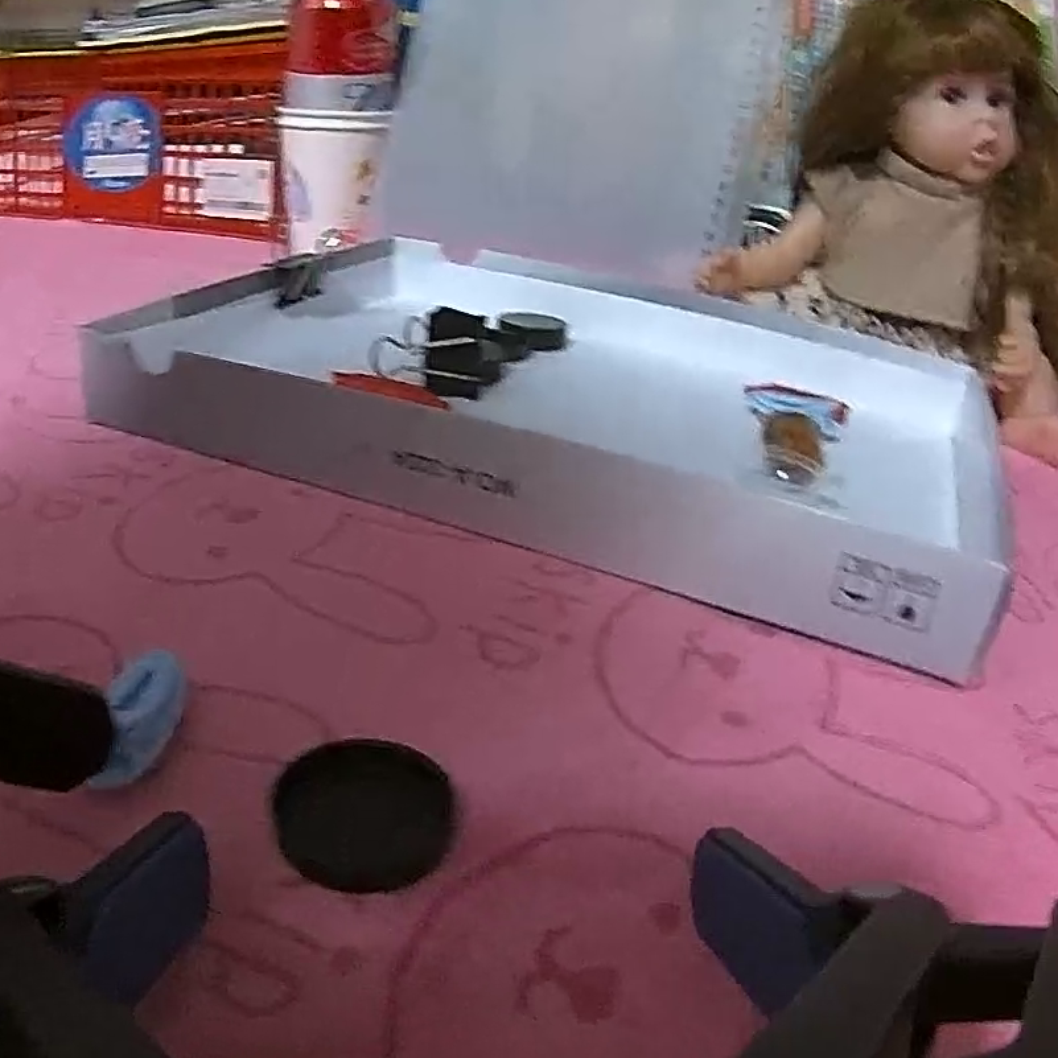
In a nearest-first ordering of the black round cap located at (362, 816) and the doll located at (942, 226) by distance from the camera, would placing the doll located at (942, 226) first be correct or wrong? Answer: wrong
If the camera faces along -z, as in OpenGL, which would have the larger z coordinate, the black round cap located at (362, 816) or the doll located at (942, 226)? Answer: the black round cap
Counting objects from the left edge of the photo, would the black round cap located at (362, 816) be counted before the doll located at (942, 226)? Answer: yes
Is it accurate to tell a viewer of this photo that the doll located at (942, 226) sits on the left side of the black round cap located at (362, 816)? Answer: no
